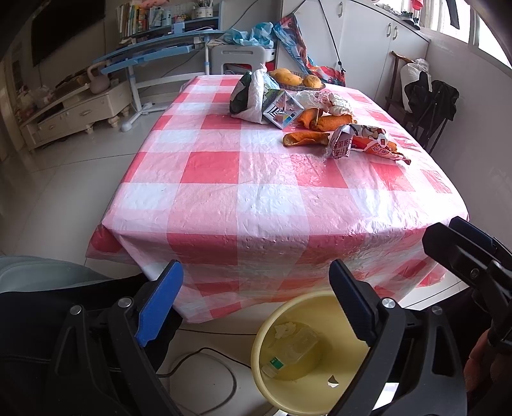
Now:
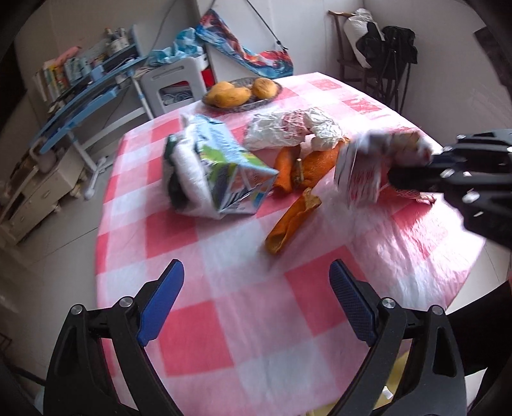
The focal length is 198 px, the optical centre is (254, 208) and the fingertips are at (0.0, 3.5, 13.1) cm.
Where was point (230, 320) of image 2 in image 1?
[246, 162]
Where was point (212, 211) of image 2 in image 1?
[259, 112]
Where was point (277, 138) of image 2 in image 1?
[309, 100]
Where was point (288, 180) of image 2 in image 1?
[308, 122]
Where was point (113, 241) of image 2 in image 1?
[175, 119]
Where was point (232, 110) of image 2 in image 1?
[285, 86]
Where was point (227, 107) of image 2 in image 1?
[282, 83]
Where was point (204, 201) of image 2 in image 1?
[258, 104]
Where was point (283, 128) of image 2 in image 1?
[315, 96]
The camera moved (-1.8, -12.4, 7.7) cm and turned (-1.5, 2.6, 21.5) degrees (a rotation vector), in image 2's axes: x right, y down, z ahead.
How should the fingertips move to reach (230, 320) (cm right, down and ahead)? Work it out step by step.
Same point in image 1: (246, 162)
Lens distortion: too large to triangulate
Estimated depth ≈ 12.2 cm
Right of the camera ≈ -1.7 cm
Down from the camera ≈ 7.9 cm
From the fingertips = (right, down, depth) - fingertips = (-1.7, 7.9, 12.2) - (0.0, 3.5, 13.1) = (-1.7, 4.4, -0.9) cm
Between the fingers? no
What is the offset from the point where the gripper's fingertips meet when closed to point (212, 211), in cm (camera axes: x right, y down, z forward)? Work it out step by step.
Same point in image 1: (259, 112)
Lens distortion: too large to triangulate
Estimated depth ≈ 15.7 cm
Right of the camera = (x - centre x) * depth / focal length = (212 - 254) * 15.7 / 198 = -3.3 cm
Down from the camera = (y - centre y) * depth / focal length = (211 - 208) * 15.7 / 198 = 0.2 cm
From the fingertips = (right, down, depth) - fingertips = (-3.3, 0.2, 15.7) - (0.0, 3.5, 13.1) = (-3.3, -3.3, 2.6) cm
Between the fingers? no
